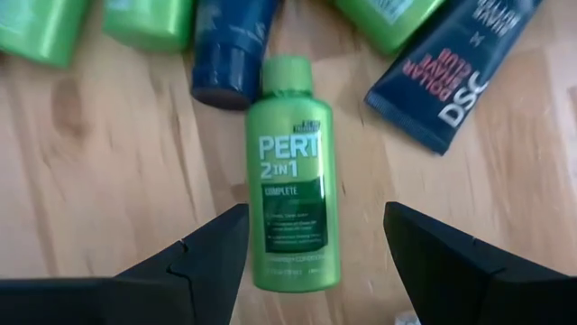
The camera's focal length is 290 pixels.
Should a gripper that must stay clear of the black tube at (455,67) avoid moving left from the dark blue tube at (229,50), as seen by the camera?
no
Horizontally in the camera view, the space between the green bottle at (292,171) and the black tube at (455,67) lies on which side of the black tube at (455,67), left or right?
left
